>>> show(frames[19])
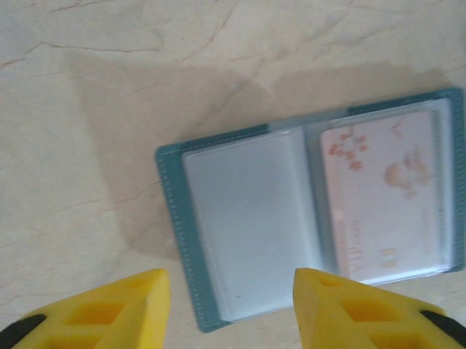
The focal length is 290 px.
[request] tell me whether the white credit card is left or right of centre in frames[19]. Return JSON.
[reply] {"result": "right"}
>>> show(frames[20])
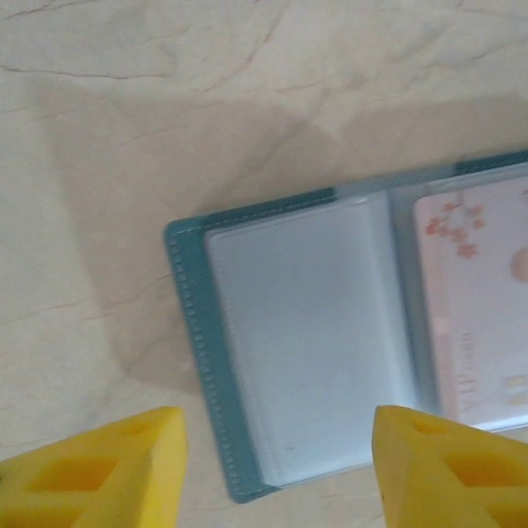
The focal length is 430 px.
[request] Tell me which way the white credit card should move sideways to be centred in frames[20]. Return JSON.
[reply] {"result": "left"}
